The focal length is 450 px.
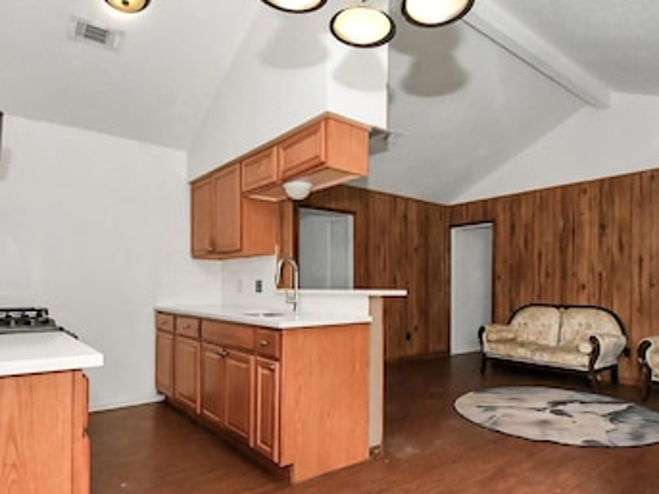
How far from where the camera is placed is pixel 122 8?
10.7ft

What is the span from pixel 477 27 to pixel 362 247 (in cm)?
306

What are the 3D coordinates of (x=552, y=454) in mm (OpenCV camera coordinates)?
(1426, 1320, 2575)

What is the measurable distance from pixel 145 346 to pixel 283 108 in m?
2.46

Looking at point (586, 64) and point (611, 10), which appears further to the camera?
point (586, 64)

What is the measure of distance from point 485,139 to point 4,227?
4783mm

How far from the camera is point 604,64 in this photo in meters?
3.99

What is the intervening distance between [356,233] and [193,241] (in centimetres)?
222

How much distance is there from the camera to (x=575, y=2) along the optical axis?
2942mm

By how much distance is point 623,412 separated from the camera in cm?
337

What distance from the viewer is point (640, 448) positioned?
8.52 feet

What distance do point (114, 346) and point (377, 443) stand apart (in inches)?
97.2

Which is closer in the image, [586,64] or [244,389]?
[244,389]

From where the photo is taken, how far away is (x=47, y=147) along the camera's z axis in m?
3.88

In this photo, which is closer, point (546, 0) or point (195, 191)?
point (546, 0)

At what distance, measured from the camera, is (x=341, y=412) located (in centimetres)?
254

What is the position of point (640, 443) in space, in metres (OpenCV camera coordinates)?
(2.12, 1.33, 2.68)

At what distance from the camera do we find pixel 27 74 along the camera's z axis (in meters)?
3.57

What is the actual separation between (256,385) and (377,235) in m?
3.77

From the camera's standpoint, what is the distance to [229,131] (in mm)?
3645

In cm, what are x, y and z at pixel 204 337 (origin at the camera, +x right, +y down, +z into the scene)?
(-85, 66, 323)

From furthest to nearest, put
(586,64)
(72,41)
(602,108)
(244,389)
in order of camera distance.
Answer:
(602,108) → (586,64) → (72,41) → (244,389)

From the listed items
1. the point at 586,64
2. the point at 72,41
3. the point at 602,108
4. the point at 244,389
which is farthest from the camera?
the point at 602,108
